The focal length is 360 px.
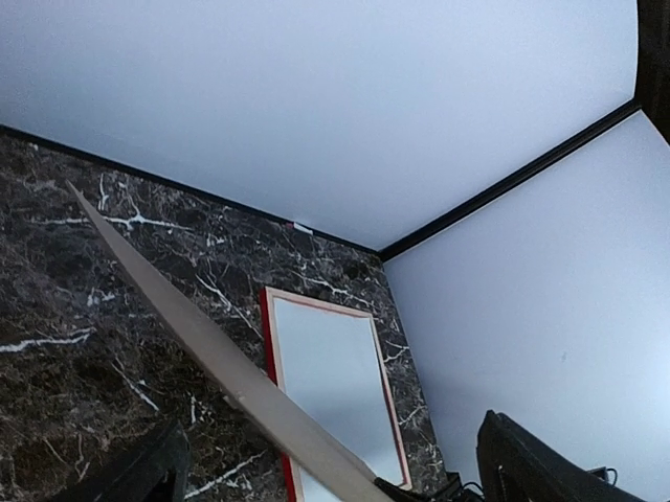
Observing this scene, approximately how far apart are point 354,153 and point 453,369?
0.66m

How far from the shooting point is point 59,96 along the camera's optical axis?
0.40 m

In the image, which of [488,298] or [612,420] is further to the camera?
[488,298]

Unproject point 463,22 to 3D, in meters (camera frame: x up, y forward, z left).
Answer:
(0.372, 0.470, -0.222)

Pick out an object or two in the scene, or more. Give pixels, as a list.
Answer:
- board (209, 356)

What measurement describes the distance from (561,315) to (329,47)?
828 mm

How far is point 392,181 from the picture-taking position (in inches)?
32.76

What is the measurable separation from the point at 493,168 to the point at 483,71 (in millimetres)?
370

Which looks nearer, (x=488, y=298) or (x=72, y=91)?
(x=72, y=91)

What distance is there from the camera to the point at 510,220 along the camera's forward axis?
93.4 centimetres

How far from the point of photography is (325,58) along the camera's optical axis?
49.5cm

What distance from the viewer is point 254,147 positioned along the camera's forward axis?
2.060 feet

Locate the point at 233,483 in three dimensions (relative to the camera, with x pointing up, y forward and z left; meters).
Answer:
(-0.326, 0.422, 0.129)

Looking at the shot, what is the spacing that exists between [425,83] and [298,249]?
17.58 inches

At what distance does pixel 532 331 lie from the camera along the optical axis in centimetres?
83.0

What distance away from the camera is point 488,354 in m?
0.89

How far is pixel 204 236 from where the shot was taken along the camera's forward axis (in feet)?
2.02

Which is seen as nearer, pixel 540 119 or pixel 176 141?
pixel 176 141
